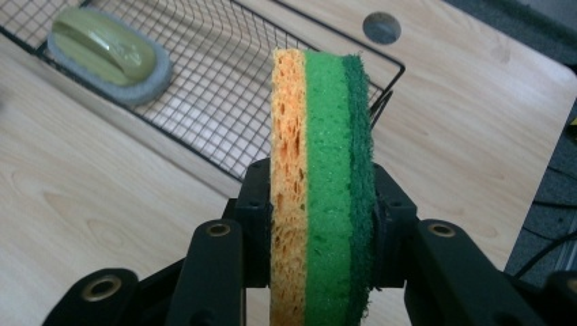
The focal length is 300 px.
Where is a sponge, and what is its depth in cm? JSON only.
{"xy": [321, 150], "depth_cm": 7.5}
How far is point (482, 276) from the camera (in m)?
0.06
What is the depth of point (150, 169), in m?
0.32
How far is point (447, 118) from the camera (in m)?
0.35
